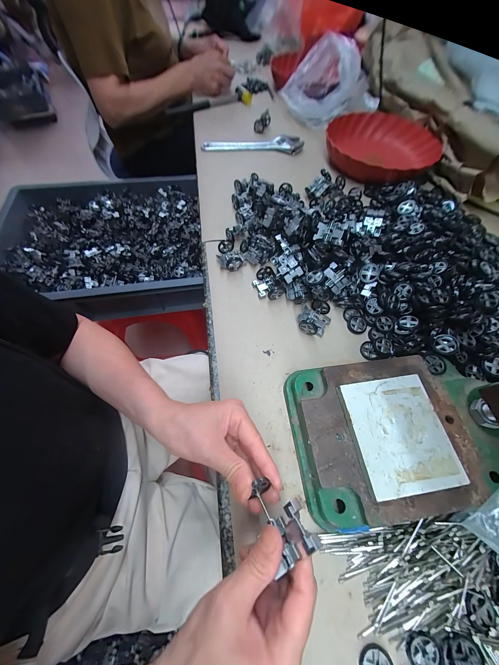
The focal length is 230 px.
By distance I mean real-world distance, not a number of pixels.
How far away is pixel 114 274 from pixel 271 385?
47.9 centimetres

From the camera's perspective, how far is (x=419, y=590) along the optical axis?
8.57 inches

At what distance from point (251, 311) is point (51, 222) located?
0.633 meters

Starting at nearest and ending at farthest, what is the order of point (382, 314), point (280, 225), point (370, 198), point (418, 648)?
point (418, 648), point (382, 314), point (280, 225), point (370, 198)

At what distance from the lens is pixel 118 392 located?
10.54 inches

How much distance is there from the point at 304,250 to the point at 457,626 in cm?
44.1

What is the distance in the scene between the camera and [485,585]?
21.9cm

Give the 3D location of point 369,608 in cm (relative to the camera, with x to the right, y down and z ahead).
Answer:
(11.0, 25.3, 21.5)

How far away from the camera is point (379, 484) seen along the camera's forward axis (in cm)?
21.6

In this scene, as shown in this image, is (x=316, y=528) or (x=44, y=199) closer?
(x=316, y=528)

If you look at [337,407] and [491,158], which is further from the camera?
[491,158]

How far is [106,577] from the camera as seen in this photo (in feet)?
1.004

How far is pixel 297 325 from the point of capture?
1.141ft

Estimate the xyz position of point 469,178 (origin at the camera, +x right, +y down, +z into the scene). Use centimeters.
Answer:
(40.6, -28.4, 43.2)

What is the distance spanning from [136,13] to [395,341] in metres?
0.929

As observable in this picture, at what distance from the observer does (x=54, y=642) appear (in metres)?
0.278

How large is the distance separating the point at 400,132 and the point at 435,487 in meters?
0.754

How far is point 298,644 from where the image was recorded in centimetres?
14.2

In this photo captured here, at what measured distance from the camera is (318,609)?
217 millimetres

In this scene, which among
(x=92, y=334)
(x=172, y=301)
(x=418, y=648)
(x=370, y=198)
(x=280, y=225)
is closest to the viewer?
(x=418, y=648)

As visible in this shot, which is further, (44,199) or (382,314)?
(44,199)

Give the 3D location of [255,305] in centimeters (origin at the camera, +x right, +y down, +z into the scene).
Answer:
(0.9, -4.2, 36.5)

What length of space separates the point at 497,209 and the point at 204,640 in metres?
0.783
